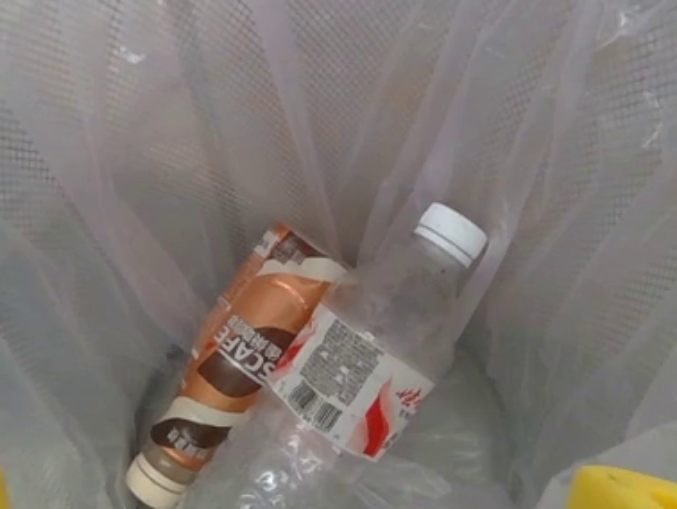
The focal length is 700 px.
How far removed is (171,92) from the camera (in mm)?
287

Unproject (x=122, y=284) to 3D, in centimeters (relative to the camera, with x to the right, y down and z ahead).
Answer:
(-10.7, 1.5, 34.0)

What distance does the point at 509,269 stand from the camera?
12.83 inches

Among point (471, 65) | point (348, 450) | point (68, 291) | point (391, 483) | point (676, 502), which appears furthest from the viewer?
point (391, 483)

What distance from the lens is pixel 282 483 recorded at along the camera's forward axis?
348 millimetres

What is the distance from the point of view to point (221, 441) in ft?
1.210

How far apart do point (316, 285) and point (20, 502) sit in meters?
0.170

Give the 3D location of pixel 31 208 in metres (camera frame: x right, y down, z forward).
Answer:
(-0.119, -0.018, 0.261)

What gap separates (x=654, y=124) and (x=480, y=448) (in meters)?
0.235

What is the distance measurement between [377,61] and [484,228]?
3.60 inches

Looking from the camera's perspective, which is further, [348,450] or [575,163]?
[348,450]

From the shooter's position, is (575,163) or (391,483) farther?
(391,483)

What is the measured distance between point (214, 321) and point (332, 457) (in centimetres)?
9.5

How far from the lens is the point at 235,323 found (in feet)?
1.186

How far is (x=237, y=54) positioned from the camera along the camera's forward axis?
29.0 cm

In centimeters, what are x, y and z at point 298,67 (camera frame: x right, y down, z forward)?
(-1.8, -8.1, 30.2)

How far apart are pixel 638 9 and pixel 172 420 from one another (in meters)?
0.284

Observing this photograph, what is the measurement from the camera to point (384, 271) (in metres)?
0.354

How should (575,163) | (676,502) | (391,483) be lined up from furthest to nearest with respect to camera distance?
(391,483), (575,163), (676,502)

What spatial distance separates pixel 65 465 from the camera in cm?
28.6

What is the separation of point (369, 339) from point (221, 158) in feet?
0.359

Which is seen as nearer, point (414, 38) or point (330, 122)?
point (414, 38)

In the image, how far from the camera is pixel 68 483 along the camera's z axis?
28.5 cm
